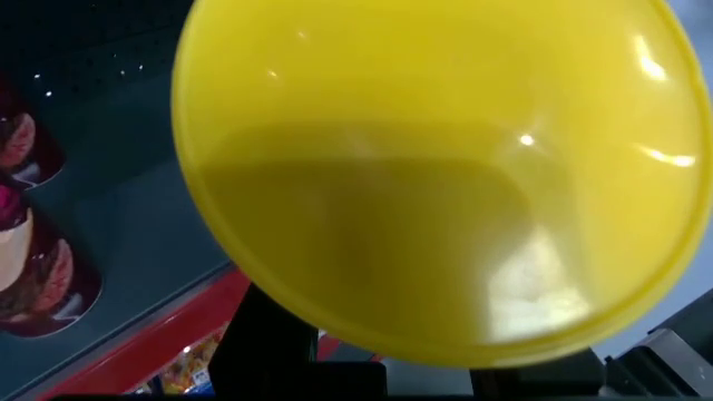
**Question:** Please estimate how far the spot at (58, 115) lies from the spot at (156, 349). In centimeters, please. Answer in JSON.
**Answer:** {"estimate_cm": 30.1}

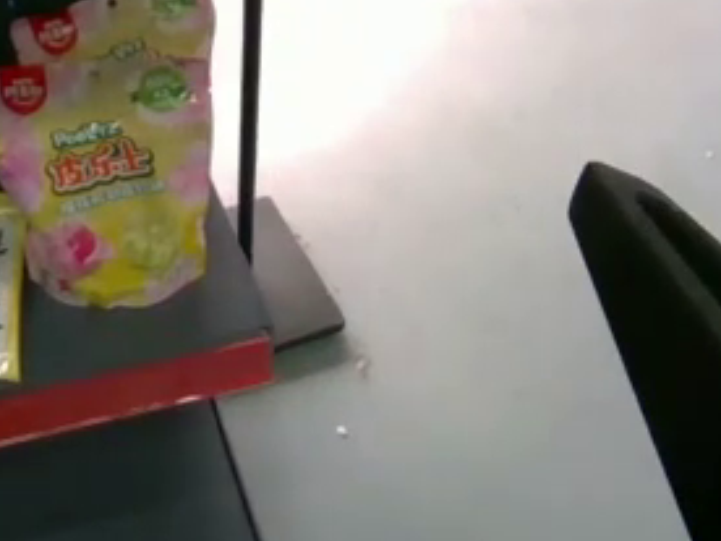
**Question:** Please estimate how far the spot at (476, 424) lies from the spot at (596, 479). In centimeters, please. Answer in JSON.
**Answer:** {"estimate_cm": 17.0}

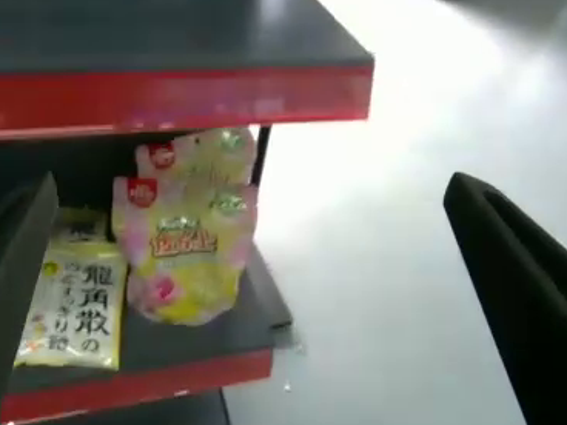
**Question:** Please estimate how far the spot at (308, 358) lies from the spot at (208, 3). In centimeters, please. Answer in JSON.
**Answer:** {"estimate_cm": 104.3}

